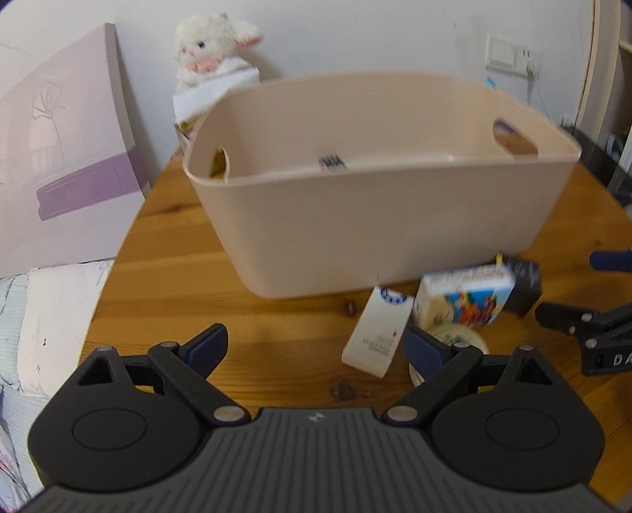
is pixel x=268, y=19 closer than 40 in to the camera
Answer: yes
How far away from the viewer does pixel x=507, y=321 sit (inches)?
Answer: 7.7 in
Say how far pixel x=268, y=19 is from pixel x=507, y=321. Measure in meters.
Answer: 0.592 m
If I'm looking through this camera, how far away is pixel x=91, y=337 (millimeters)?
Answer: 212 mm
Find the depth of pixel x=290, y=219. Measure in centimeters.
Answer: 15.0 cm
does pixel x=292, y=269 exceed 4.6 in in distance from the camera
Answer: yes
